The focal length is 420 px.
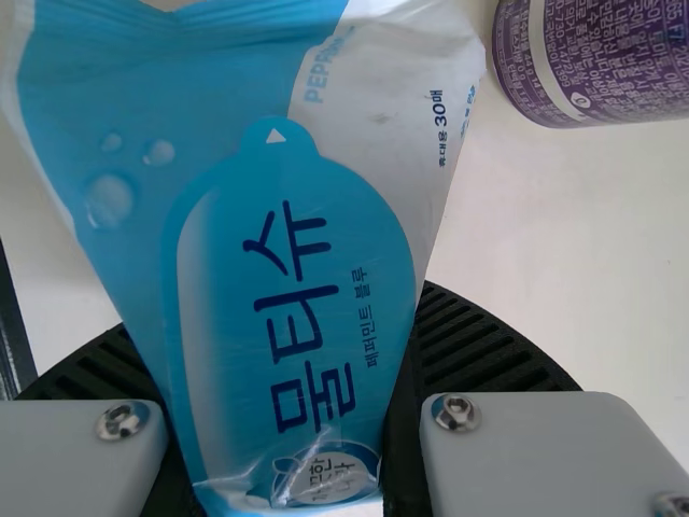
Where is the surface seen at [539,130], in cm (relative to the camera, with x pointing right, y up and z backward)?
(7.0, 4.6, -15.0)

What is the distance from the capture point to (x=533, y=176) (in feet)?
0.505

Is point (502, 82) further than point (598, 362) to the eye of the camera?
No

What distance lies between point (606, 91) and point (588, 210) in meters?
0.066

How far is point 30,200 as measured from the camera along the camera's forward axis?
11.9 cm

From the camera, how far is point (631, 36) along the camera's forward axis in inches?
3.66

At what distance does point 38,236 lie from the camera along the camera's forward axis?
0.399 ft

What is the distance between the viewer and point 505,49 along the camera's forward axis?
132 mm

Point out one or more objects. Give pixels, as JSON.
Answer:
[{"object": "wet wipes pack", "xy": [291, 248]}]

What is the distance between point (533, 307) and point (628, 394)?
0.242 ft

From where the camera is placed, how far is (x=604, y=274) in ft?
0.565

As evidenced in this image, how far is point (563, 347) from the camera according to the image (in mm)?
177

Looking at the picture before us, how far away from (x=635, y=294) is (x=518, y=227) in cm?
6.8

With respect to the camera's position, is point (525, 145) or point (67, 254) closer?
point (67, 254)

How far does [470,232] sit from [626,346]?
9.7 cm

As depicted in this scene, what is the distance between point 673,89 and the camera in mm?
93

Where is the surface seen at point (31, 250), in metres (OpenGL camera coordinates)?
(-0.092, 0.002, -0.122)

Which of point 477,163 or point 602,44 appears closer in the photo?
point 602,44
